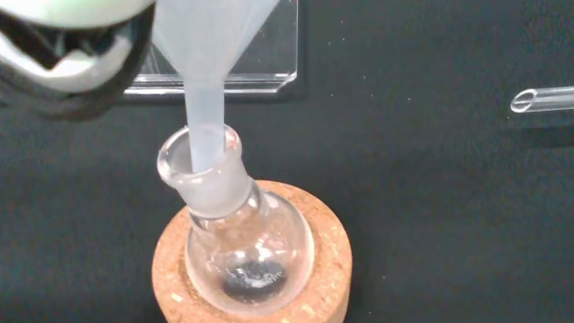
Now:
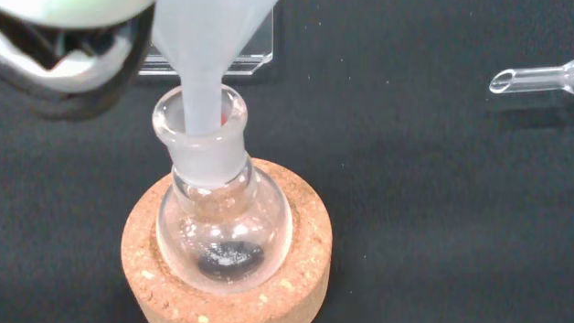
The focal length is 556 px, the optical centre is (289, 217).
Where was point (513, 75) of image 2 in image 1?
[534, 95]
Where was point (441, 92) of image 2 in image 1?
[462, 110]
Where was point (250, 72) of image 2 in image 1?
[275, 90]
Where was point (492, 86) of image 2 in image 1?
[513, 105]
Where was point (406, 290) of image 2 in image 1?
[423, 311]
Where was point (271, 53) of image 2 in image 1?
[295, 72]
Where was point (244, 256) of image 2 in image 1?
[268, 279]
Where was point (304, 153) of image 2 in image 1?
[326, 172]
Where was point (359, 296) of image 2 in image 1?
[378, 317]
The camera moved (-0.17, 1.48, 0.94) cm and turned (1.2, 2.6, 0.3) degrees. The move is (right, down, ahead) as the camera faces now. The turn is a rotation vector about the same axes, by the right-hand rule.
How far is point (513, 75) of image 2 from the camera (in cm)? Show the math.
Match in image 1: (534, 95)
Lens distortion: small
Corrected for the turn = (534, 95) rotated by (-1.2, -2.6, -0.3) degrees = (503, 108)
Parallax in y = 108 − 75 = 33 px
Pixels from centre = 108 − 217 = -109 px
Depth = (focal length × move down − pixels from centre × move ahead) / parallax = (556 × 1.48 − (-109) × 0.94) / 33 = (822.88 − (-102.46)) / 33 = 925.34 / 33 = 28.0 cm
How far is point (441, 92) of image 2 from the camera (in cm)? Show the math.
Match in image 1: (462, 110)
Lens distortion: small
Corrected for the turn = (462, 110) rotated by (-1.2, -2.6, -0.3) degrees = (434, 123)
Parallax in y = 123 − 92 = 31 px
Pixels from centre = 123 − 217 = -94 px
Depth = (focal length × move down − pixels from centre × move ahead) / parallax = (556 × 1.48 − (-94) × 0.94) / 31 = (822.88 − (-88.36)) / 31 = 911.24 / 31 = 29.4 cm
